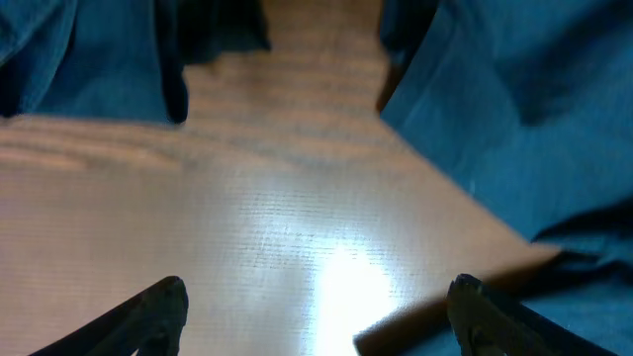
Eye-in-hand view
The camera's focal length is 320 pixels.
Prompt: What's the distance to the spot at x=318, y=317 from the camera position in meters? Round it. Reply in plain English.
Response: The spot at x=318, y=317 lies at roughly 0.23 m from the camera.

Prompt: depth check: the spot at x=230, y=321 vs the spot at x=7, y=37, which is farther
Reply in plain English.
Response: Out of the spot at x=230, y=321 and the spot at x=7, y=37, the one further from the camera is the spot at x=230, y=321.

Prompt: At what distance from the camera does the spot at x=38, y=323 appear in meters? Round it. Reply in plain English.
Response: The z-distance from the camera to the spot at x=38, y=323 is 0.23 m.

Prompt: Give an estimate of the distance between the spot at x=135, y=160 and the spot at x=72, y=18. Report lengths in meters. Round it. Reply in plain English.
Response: The segment joining the spot at x=135, y=160 and the spot at x=72, y=18 has a length of 0.10 m.

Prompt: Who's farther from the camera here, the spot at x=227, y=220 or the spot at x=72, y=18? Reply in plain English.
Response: Seen from the camera, of the spot at x=227, y=220 and the spot at x=72, y=18 the further one is the spot at x=227, y=220.

